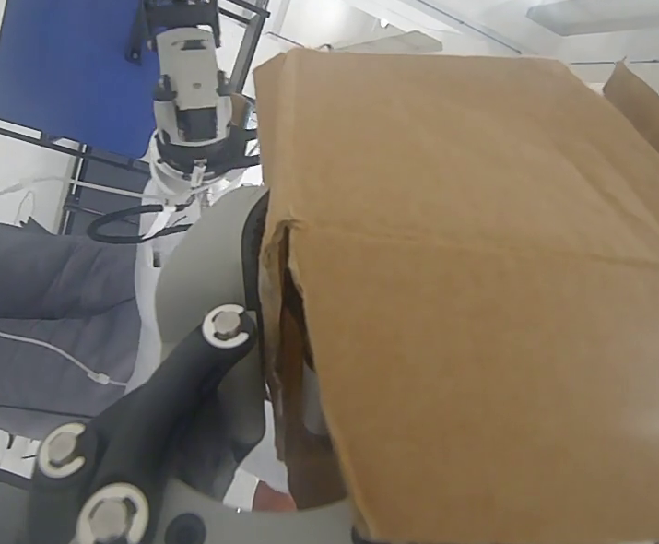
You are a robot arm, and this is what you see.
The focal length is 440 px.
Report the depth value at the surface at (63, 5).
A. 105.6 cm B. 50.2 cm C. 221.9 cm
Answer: B. 50.2 cm
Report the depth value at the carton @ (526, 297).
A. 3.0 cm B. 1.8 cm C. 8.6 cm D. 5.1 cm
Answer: C. 8.6 cm
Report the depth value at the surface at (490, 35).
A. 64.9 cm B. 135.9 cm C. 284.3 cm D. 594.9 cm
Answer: D. 594.9 cm
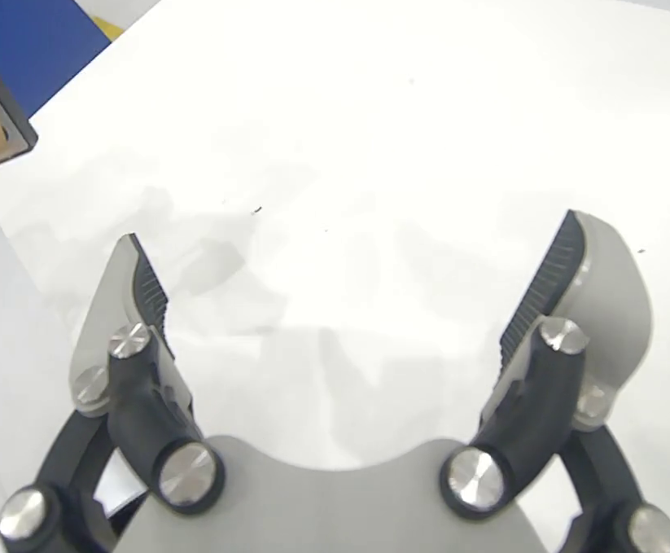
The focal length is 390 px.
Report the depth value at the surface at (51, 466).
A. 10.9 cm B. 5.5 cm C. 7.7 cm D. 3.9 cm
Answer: C. 7.7 cm
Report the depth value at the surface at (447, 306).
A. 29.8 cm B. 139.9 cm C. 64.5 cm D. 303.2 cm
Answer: A. 29.8 cm
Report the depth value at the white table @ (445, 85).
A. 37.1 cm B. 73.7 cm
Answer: A. 37.1 cm
